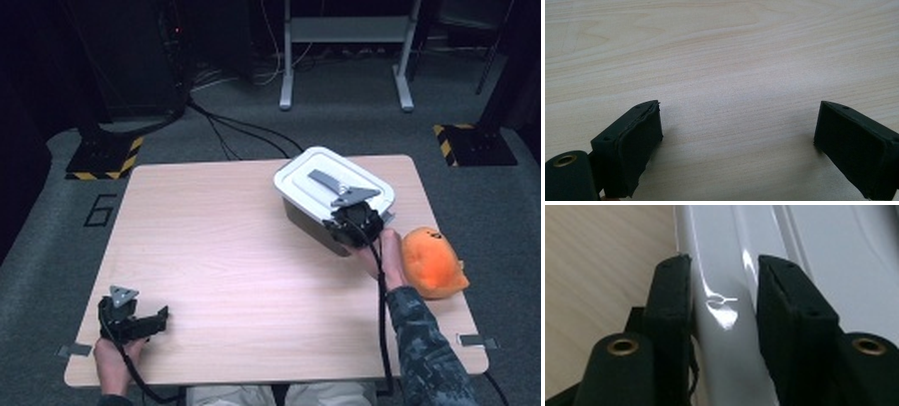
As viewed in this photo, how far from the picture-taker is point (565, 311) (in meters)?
0.23

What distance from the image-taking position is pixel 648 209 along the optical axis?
0.28 meters

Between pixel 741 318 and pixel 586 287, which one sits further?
pixel 586 287

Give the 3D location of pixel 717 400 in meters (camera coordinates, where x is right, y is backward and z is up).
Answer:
(-0.001, -0.095, -0.023)

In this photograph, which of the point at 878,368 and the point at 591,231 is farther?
the point at 591,231

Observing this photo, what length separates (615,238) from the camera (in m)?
0.26

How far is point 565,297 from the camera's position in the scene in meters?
0.23

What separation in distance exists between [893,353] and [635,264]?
0.690ft

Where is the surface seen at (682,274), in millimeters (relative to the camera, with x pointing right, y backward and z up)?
(-10, -94, 8)

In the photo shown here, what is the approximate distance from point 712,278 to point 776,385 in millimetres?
38

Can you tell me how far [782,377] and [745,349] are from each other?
17 mm

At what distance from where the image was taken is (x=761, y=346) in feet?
0.33

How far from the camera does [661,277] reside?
9.2 centimetres

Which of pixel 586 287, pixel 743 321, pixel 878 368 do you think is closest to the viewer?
pixel 878 368

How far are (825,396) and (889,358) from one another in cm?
1.7

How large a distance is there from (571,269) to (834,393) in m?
0.21

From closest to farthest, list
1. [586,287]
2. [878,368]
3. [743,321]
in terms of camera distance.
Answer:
[878,368], [743,321], [586,287]

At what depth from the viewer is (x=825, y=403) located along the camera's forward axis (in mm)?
82

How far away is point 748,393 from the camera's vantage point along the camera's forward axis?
9.7 cm

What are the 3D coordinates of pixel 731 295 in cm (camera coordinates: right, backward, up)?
(0.3, -11.1, 0.3)

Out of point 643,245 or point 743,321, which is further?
point 643,245

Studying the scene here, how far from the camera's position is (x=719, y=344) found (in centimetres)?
9.9

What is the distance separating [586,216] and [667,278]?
0.667ft
